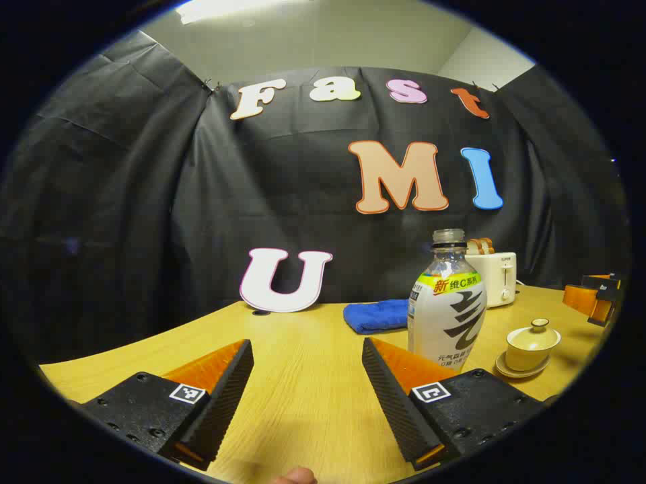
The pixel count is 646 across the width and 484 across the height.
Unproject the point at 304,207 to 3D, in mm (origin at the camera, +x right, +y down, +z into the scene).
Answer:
(-59, -128, 688)

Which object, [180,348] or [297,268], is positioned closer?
[180,348]

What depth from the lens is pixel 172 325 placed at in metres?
0.62

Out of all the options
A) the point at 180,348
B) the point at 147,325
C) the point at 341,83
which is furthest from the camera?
the point at 341,83

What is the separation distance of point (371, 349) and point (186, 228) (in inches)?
29.97

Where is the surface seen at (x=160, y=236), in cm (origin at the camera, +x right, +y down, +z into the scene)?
(-57.6, -2.3, 60.7)

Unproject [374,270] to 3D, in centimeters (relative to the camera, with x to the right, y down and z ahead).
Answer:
(16.9, 10.5, 68.5)

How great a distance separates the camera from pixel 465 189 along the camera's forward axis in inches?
26.96

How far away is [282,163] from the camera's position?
696mm

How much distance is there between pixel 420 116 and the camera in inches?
29.12

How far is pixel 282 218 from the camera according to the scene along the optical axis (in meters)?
0.69

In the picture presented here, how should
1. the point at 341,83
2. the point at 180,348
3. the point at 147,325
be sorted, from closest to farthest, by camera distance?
the point at 180,348 < the point at 147,325 < the point at 341,83

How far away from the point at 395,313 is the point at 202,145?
931 millimetres

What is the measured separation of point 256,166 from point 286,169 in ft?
0.38

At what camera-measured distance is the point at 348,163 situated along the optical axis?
703mm

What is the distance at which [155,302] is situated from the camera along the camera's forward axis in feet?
1.86

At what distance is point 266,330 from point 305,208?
0.45 m

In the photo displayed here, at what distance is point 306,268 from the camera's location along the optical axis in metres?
0.65

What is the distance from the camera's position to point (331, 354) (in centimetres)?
27.8

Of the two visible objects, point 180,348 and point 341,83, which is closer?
point 180,348

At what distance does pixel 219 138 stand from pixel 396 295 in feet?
3.09

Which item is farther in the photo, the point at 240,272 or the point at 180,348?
the point at 240,272

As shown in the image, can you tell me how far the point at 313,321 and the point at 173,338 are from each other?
0.991ft
